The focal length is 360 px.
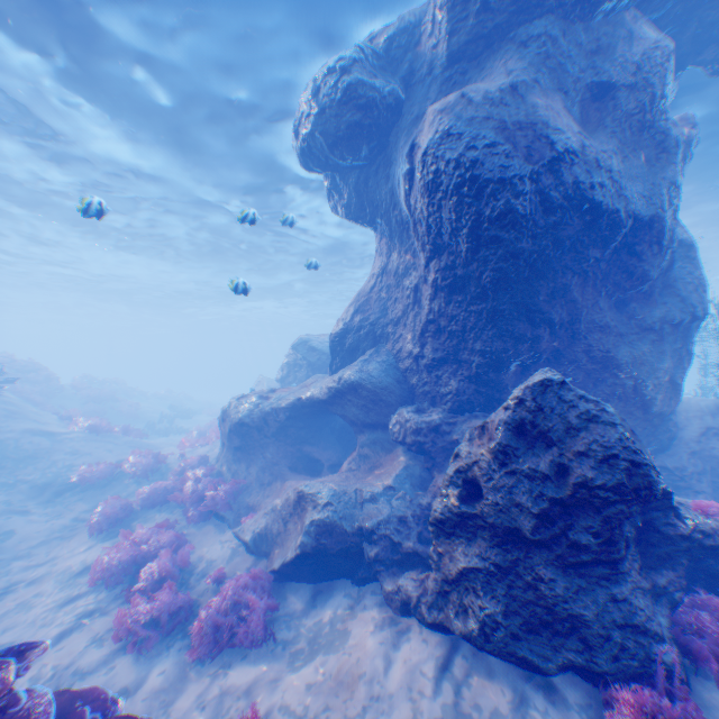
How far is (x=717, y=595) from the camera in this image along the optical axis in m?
5.07

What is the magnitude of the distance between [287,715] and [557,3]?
1191cm

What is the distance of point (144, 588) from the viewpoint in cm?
777

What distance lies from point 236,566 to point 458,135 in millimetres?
9844

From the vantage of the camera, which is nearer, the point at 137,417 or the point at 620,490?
the point at 620,490

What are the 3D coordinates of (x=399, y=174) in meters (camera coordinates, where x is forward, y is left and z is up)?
(7.84, -0.87, 4.03)

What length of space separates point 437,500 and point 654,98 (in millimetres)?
8178

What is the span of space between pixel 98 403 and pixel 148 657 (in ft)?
77.8

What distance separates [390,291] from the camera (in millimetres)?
10117

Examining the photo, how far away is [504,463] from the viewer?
4.76m

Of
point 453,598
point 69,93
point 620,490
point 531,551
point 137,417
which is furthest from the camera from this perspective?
point 137,417

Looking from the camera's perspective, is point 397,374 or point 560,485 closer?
point 560,485

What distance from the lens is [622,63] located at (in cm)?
648

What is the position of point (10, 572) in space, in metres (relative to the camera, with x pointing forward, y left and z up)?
(8.97, 8.70, -5.31)

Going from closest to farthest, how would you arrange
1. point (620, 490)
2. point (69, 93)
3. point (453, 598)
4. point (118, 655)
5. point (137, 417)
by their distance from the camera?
point (620, 490) < point (453, 598) < point (118, 655) < point (69, 93) < point (137, 417)

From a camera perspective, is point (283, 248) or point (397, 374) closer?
point (397, 374)

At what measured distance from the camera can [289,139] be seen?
46.5 feet

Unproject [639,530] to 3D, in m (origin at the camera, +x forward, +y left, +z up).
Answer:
(5.07, -3.95, -2.42)

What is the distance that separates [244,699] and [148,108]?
16.6m

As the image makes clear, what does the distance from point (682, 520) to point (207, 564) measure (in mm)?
9147

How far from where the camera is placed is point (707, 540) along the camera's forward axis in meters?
4.92

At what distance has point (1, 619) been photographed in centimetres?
757

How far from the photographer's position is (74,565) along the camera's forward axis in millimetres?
9164
